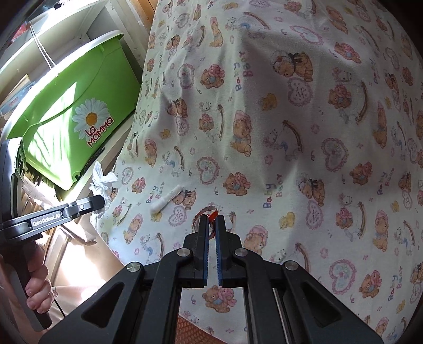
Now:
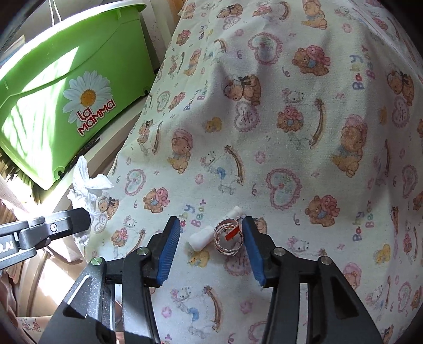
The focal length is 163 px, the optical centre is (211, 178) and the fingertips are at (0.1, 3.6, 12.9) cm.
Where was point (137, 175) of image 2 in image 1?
[128, 171]
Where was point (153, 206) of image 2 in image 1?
[137, 189]
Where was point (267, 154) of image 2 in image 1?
[196, 148]
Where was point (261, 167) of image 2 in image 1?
[193, 157]
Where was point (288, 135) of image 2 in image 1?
[206, 133]
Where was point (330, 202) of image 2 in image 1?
[241, 177]
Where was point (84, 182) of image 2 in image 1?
[99, 178]
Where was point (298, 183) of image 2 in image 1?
[217, 165]
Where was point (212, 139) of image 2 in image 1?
[166, 142]
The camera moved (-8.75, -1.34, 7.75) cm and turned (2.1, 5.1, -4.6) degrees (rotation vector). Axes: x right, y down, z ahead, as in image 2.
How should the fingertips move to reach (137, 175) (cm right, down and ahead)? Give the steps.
In image 1: (128, 171)
Lens distortion: too large to triangulate
Depth ~ 19.1 cm
Right of the camera ~ -9.3 cm
Down from the camera ~ -0.4 cm
From the fingertips = (right, down, depth) - fingertips = (-9.3, -0.4, 19.1) - (0.1, 3.6, 12.9) = (-9.4, -4.0, 6.2) cm
Would closing now pinch that exact spot? no
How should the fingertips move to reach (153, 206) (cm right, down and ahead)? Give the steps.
In image 1: (137, 189)
Lens distortion: too large to triangulate
Depth ~ 16.6 cm
Right of the camera ~ -6.2 cm
Down from the camera ~ 3.0 cm
From the fingertips = (right, down, depth) - fingertips = (-6.2, 3.0, 16.6) - (0.1, 3.6, 12.9) = (-6.3, -0.6, 3.7) cm
Would closing now pinch that exact spot? no
